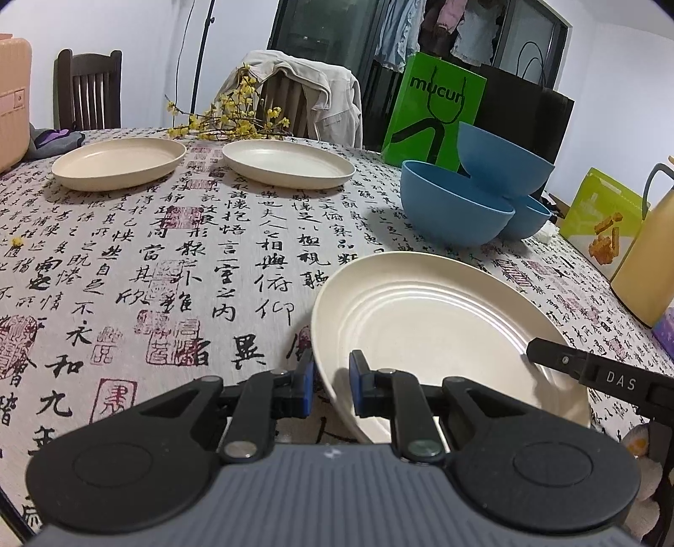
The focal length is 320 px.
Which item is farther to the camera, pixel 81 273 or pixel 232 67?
pixel 232 67

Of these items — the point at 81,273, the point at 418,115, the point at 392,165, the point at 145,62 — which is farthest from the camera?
the point at 145,62

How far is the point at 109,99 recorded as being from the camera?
2.606 ft

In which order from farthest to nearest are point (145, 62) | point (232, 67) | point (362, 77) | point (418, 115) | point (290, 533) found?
point (362, 77) > point (232, 67) > point (145, 62) > point (418, 115) > point (290, 533)

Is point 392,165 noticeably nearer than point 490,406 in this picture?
No

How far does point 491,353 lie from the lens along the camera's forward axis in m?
0.21

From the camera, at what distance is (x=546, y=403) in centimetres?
17.4

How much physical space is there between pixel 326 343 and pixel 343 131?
125.4 centimetres

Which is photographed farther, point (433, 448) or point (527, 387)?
point (527, 387)

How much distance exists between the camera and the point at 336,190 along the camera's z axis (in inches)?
17.05

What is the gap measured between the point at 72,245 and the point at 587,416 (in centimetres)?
41.7

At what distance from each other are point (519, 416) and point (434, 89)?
2.277 feet

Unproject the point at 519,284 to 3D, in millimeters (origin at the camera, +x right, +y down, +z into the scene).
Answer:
(227, 5, 338)

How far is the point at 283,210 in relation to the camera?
1.120ft

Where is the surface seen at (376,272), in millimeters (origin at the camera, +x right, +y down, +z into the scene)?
(31, -6, 229)

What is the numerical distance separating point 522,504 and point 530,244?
1.862 feet

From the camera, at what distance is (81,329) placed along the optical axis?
148mm

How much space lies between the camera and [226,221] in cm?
29.3

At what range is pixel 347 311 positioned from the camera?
0.20 meters

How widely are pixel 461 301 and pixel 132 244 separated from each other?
0.28 m

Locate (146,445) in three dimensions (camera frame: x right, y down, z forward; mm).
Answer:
(-41, 36, 53)

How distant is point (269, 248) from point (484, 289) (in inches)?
7.47

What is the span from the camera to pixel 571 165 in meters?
2.29
